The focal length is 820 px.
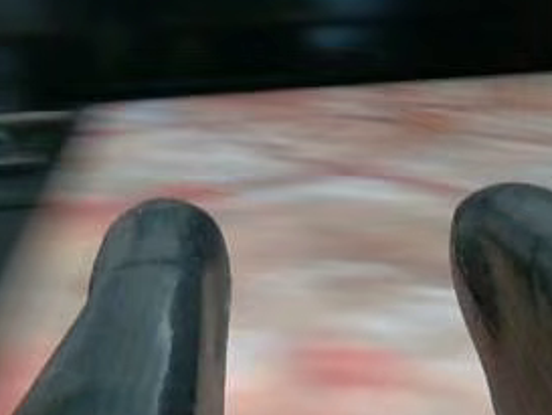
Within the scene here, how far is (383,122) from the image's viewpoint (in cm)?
83.1

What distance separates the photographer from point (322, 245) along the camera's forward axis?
0.471m

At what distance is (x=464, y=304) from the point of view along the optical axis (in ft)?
0.342

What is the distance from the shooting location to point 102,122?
33.73 inches

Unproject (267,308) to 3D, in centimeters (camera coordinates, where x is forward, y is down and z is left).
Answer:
(38.8, 4.9, 0.4)

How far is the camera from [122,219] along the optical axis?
0.094m

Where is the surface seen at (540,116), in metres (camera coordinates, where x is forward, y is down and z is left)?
(0.845, -0.092, -0.270)

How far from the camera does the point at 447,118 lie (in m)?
0.838

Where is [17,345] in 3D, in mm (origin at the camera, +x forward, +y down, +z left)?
(364, 63, 118)

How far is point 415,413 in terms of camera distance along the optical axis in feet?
0.948

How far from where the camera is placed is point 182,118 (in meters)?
0.864

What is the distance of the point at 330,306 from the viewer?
0.387 metres
